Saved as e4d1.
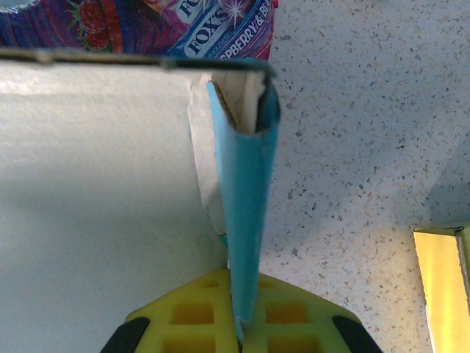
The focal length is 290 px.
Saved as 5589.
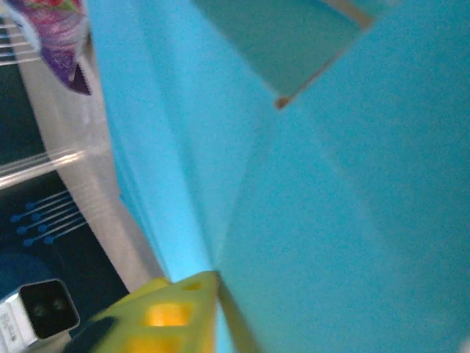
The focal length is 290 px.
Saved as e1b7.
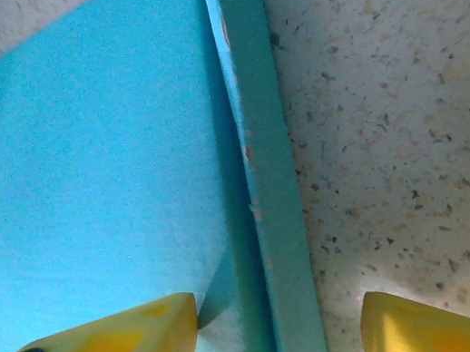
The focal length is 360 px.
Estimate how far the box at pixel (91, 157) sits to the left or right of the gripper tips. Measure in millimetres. 62 mm left.
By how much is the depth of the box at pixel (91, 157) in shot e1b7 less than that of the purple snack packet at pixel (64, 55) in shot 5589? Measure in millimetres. 93 mm.
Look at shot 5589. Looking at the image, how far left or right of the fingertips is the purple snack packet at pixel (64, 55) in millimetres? 128 mm left.
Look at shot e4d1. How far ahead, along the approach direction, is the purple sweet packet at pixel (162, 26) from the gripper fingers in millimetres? 78 mm.
